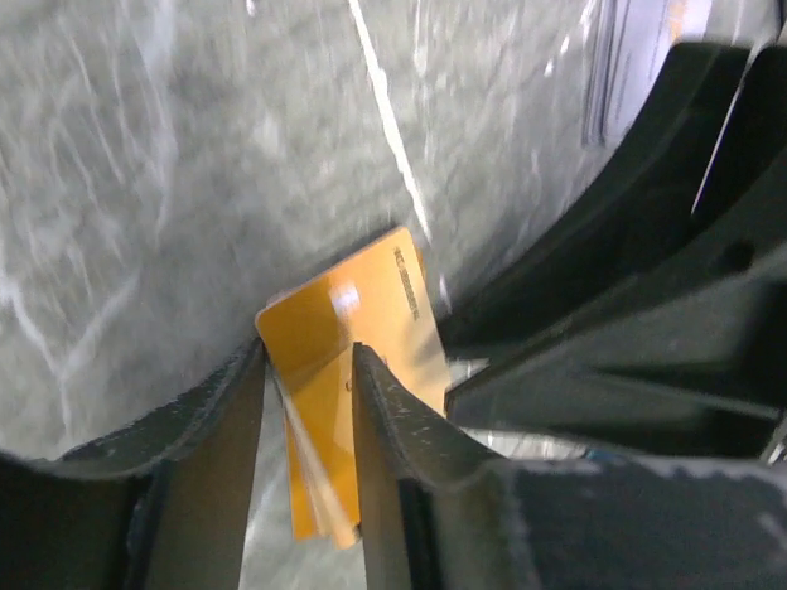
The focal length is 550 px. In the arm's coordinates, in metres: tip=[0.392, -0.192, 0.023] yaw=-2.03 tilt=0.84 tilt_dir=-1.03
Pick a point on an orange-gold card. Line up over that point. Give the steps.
Orange-gold card: at (363, 305)
Spot straight below the gripper: (298, 349)
Error right in the image ≈ 0.022 m
Error up in the image ≈ 0.011 m
Image right, in the arm's axes = (cos(yaw), sin(yaw)) = (cos(-2.03), sin(-2.03)) = (-0.443, -0.896)
Image up, in the arm's axes = (-sin(yaw), cos(yaw)) = (0.896, -0.443)
Move = error right × image right + error up × image up = 0.022 × (-0.443, -0.896) + 0.011 × (0.896, -0.443) = (0.000, -0.025) m
Target = tip + move = (0.392, -0.192) + (0.000, -0.025) = (0.392, -0.217) m
Distance to move = √(0.000² + (-0.025)²) = 0.025 m
Lined up before moving (within 0.02 m)? 0.025 ≥ 0.02, so no
